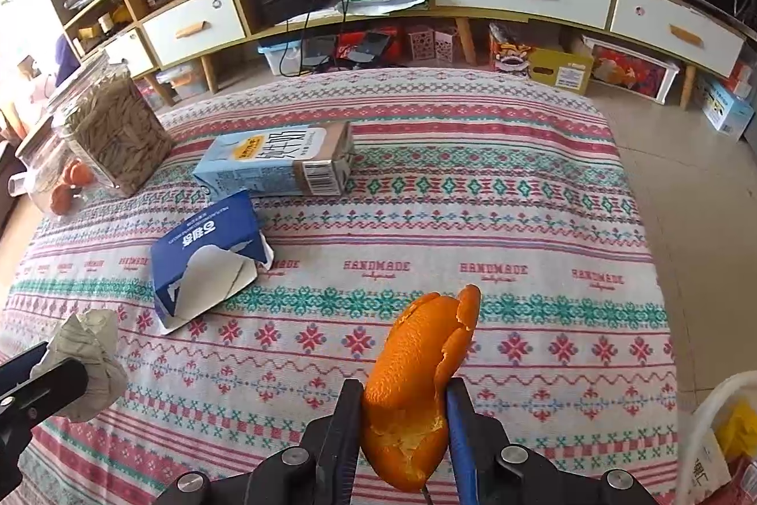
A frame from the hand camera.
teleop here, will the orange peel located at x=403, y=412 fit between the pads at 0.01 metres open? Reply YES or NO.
NO
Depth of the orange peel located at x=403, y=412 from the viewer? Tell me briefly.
In this image, the depth of the orange peel located at x=403, y=412 is roughly 0.108 metres.
